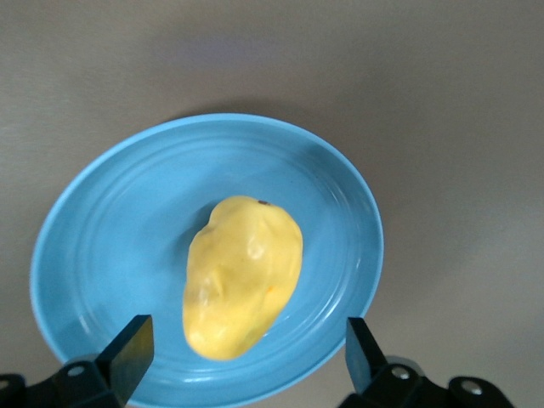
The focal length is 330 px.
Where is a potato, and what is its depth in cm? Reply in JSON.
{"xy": [242, 274], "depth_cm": 15.6}
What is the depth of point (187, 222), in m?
0.194
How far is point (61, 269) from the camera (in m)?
0.177
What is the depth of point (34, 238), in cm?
18.3
